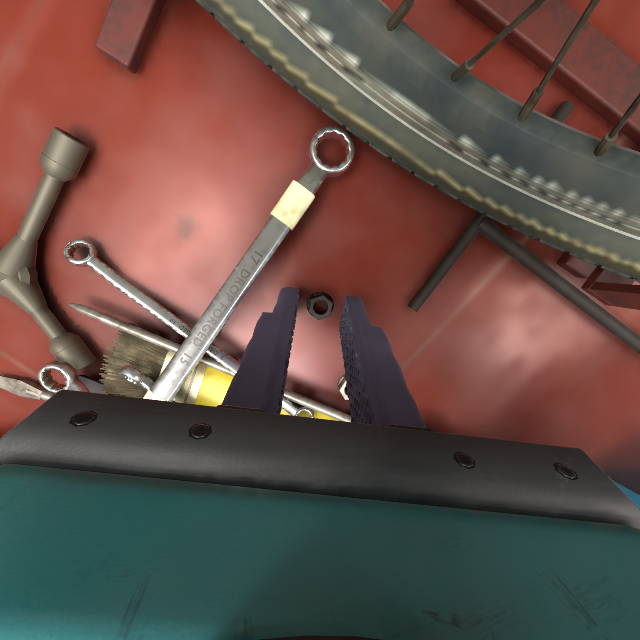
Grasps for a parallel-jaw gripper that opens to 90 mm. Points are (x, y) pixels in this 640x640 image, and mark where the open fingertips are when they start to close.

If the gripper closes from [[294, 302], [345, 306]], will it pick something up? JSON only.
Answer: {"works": true}

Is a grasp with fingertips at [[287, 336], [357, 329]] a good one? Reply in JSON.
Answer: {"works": false, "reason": "misses"}

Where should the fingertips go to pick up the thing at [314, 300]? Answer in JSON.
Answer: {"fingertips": [[292, 309], [348, 300]]}

